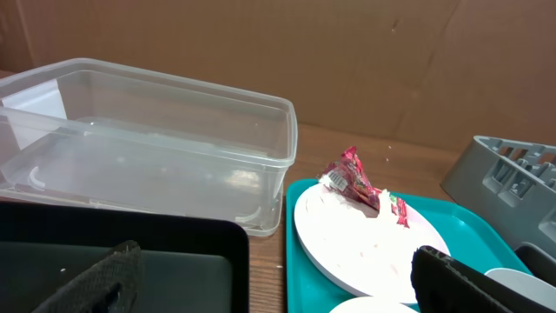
Input: What's the approach-axis offset to the large white plate located at x=363, y=279 from the fingertips? (Unit: cm) Leave out the unit.
Output: 13.4
Input: In the tool frame, what is the left/right and up/down move toward the large white plate located at x=363, y=279? (Unit: cm) Leave out the unit. Use signs: + is right and down.
Output: [+8.8, +16.9]
